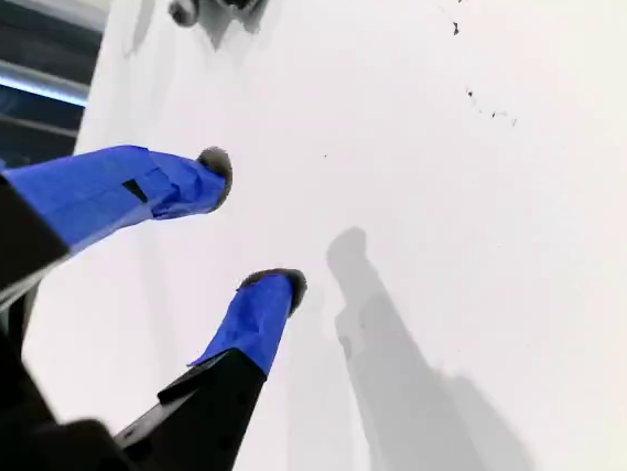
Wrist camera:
Depth to the spot at <265, 437>, please.
Answer: 18.2 centimetres
Compute the depth of the spot at <333, 292> in camera coordinates.
Answer: 16.2 centimetres
The spot at <379, 138> or the spot at <487, 455>: which one is nearer the camera?
Answer: The spot at <487, 455>
For this image, is the spot at <238, 82> less than 10 centimetres away from the camera? (Y/N)
Answer: N
What is the distance between the camera and the spot at <455, 94>?
Answer: 12.9 centimetres
